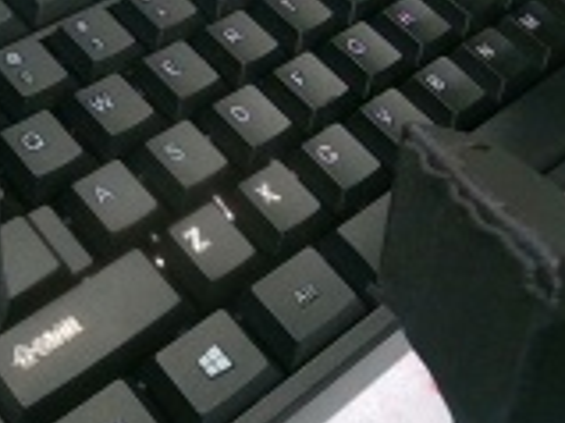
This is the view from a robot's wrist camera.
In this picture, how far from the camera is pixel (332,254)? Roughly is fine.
That's 16 centimeters.

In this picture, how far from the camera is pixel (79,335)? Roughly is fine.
That's 13 centimeters.

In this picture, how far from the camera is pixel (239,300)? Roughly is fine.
That's 15 centimeters.

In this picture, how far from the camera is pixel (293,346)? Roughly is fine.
That's 15 centimeters.

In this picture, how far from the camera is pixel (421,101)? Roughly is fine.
That's 19 centimeters.

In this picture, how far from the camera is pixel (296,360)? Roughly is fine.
That's 15 centimeters.

